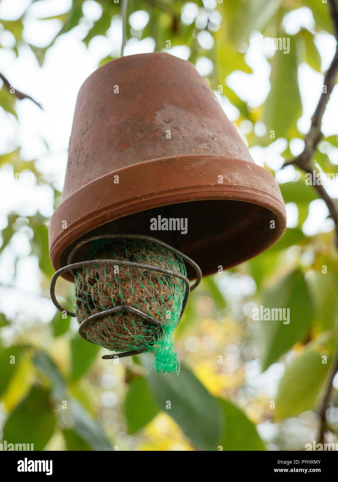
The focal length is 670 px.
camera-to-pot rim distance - 31.9 cm.
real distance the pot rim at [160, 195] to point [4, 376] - 37.6 cm.
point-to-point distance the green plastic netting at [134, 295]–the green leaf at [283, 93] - 33.3 cm.
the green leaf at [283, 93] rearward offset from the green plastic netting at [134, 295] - 26.4 cm.
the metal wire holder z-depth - 33.2 cm.
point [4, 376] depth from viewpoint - 62.9 cm.
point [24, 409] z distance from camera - 58.2 cm.
